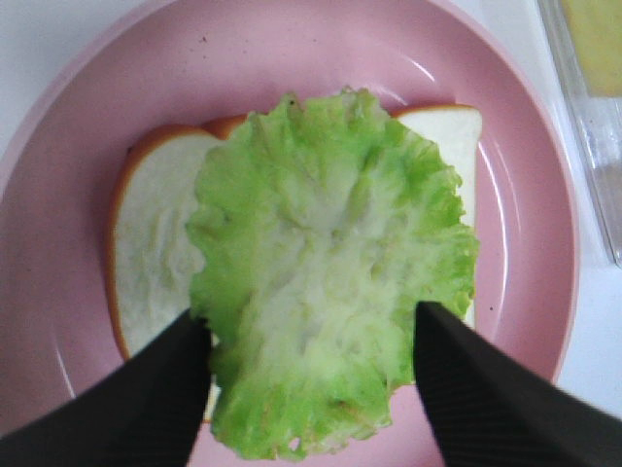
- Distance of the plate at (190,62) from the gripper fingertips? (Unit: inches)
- The plate is 3.6 inches away.
